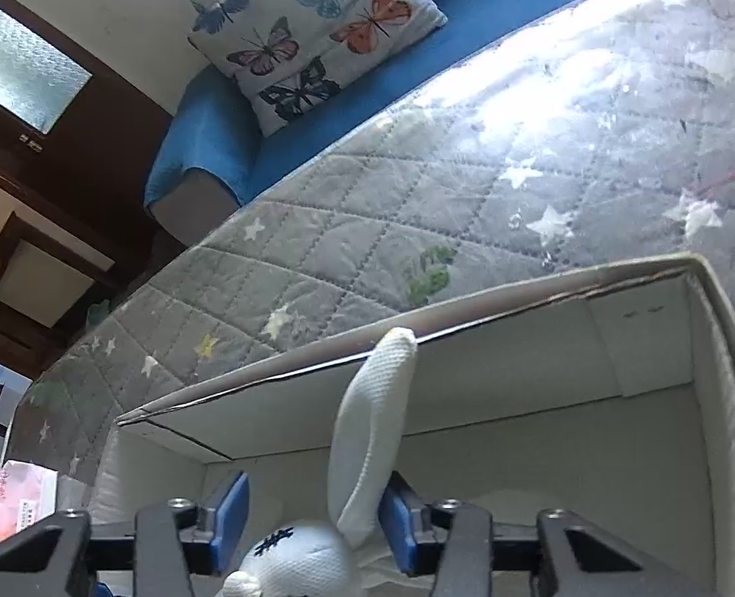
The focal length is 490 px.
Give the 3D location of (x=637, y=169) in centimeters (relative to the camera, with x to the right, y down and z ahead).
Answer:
(13.1, -6.5, 20.5)

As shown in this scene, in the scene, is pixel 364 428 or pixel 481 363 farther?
pixel 481 363

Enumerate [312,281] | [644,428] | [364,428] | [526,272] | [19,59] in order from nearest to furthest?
[364,428] < [644,428] < [526,272] < [312,281] < [19,59]

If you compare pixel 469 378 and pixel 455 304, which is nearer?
pixel 455 304

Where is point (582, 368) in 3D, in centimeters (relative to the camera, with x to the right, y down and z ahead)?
(7.0, 2.1, 14.6)

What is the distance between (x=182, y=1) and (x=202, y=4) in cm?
22.2

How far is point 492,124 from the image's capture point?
28.3 cm

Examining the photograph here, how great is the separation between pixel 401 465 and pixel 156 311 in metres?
0.315

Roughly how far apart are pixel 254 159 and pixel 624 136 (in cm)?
117.0

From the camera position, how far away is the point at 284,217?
1.199 feet

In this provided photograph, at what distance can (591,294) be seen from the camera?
0.120 metres

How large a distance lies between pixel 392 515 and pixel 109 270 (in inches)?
100.71

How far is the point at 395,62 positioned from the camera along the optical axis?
1140mm

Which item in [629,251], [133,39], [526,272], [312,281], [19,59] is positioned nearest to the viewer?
[629,251]

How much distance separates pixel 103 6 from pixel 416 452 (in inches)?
73.87

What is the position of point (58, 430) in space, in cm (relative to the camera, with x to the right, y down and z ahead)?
(-33.7, 13.7, 44.4)

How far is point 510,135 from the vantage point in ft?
0.880

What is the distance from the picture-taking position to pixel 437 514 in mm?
97

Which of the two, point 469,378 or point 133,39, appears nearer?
point 469,378

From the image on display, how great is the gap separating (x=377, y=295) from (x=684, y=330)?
166 mm

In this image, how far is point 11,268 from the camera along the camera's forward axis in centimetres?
209.6

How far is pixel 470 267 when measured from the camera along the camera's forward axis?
0.769 ft

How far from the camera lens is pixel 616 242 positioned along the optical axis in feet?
0.633
